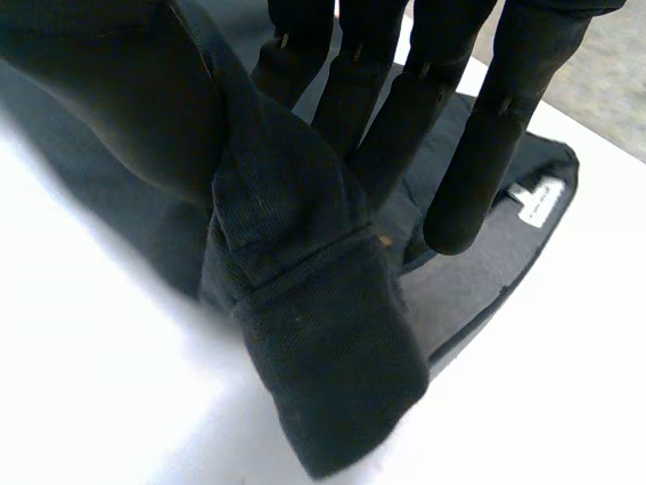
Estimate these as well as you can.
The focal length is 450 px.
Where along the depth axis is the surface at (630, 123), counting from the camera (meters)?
0.587 m
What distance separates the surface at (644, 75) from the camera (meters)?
0.562 m
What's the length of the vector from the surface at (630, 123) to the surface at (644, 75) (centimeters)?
5.9 cm
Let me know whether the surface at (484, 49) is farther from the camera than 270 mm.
Yep
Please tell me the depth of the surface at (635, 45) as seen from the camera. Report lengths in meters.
0.558 m
